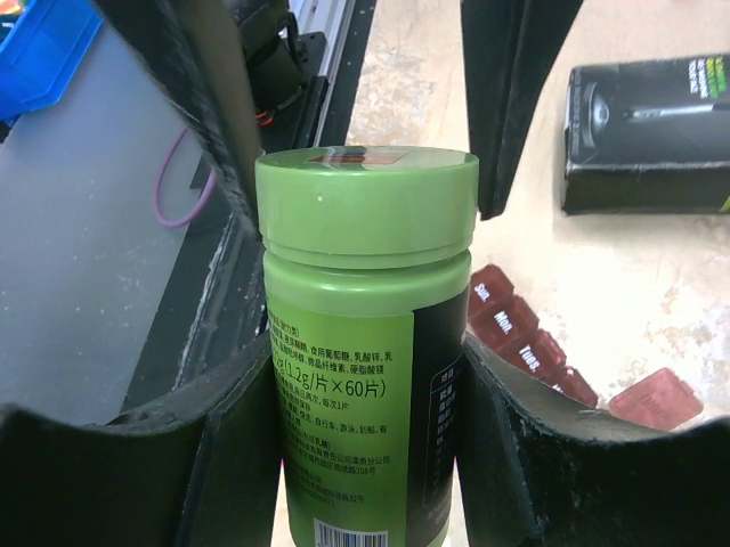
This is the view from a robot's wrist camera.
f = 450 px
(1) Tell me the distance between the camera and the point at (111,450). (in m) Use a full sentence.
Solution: The picture puts the point at (111,450) at a depth of 0.045 m.
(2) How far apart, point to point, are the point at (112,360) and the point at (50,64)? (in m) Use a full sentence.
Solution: From the point at (112,360) to the point at (50,64) it is 0.516 m.
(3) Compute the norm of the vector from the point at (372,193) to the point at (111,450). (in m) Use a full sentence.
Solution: The estimated distance from the point at (111,450) to the point at (372,193) is 0.054 m.
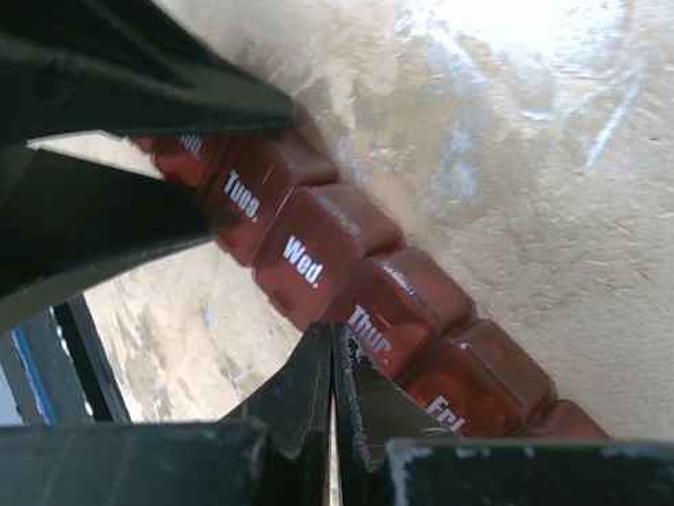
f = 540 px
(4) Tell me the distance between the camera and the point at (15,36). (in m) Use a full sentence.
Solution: The picture puts the point at (15,36) at a depth of 0.119 m.
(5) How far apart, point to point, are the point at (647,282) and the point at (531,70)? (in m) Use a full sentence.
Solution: From the point at (647,282) to the point at (531,70) it is 0.056 m.
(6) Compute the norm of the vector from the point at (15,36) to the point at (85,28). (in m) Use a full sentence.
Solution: The estimated distance from the point at (85,28) to the point at (15,36) is 0.016 m.
